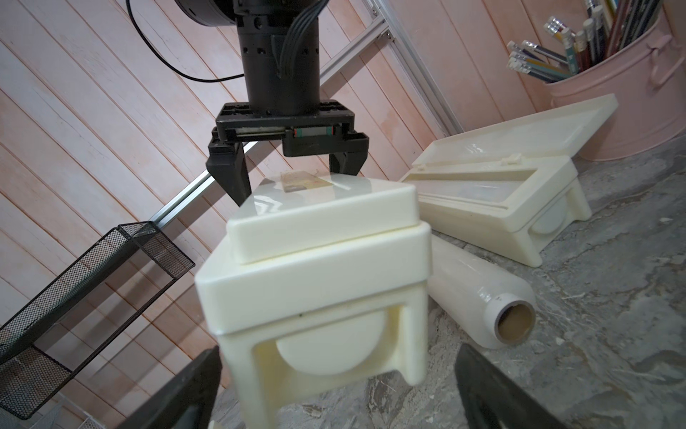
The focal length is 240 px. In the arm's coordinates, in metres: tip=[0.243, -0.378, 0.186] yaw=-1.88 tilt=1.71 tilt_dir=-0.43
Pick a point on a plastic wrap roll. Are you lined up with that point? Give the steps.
Plastic wrap roll: at (478, 293)
Spot straight below the gripper: (337, 355)
Gap right in the image ≈ 0.070 m
Gap up in the image ≈ 0.110 m
Image right, in the arm's axes = (cos(yaw), sin(yaw)) = (cos(-1.88), sin(-1.88)) = (-0.304, -0.953)
Image up, in the arm's axes = (-sin(yaw), cos(yaw)) = (0.953, -0.304)
Move = gap right × image right + gap up × image up = 0.070 × (-0.304, -0.953) + 0.110 × (0.953, -0.304) = (0.084, -0.100) m
Target = tip + move = (0.243, -0.378) + (0.084, -0.100) = (0.327, -0.478) m
Length of the move = √(0.084² + (-0.100)²) = 0.131 m
Lined up (within 0.02 m)? 0.131 ≥ 0.02, so no
